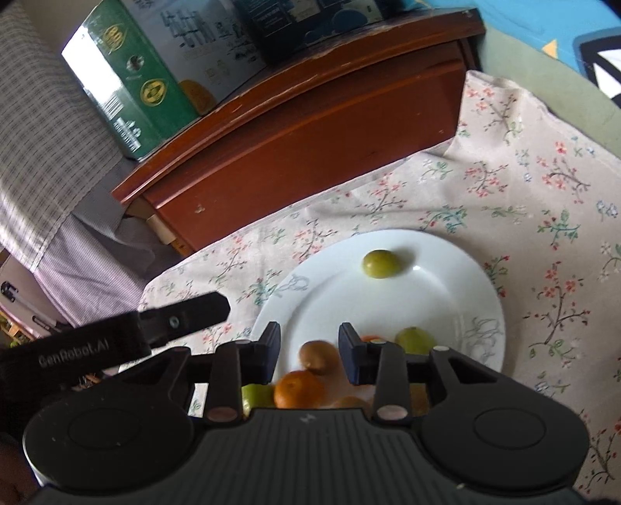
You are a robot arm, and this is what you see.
The estimated distance from the orange at (299, 389) to the plate at (477, 295) is 0.141 meters.
For the lone green fruit at (382, 264) versus the orange at (299, 389), the deeper object is the lone green fruit.
The width across the lone green fruit at (382, 264) works out to 0.034 meters.
